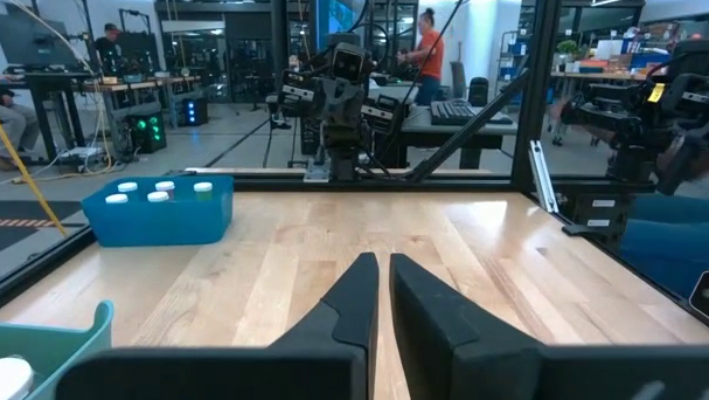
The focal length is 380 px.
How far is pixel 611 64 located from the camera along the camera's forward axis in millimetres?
3999

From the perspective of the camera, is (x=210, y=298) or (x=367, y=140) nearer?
(x=210, y=298)

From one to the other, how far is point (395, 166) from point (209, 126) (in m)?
4.404

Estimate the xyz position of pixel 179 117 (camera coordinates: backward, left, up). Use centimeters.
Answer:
(-479.3, 223.8, 104.9)

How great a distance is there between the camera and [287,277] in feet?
1.482

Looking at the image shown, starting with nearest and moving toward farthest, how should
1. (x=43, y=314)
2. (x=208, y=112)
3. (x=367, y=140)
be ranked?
1. (x=43, y=314)
2. (x=367, y=140)
3. (x=208, y=112)

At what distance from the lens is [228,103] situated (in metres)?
4.869

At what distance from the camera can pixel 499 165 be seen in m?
1.151

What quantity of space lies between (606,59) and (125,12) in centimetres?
542.3

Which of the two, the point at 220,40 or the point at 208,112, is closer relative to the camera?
the point at 220,40

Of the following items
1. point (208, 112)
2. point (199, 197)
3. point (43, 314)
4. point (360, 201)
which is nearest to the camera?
point (43, 314)

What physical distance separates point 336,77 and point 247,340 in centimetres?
40.6

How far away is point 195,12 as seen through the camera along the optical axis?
448.9 centimetres

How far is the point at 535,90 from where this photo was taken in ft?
2.309

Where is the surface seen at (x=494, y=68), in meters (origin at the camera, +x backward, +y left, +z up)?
(-4.183, -1.538, 1.443)

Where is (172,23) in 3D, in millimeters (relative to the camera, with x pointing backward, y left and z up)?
(-4494, 2183, 2102)

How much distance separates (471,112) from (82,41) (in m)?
4.418

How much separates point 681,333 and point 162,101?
5393mm

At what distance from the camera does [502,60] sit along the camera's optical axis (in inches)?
163.17

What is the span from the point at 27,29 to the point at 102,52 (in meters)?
0.658

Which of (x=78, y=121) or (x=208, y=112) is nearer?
(x=78, y=121)

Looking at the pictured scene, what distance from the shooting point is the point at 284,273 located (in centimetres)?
46.1

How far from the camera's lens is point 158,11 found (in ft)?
14.614
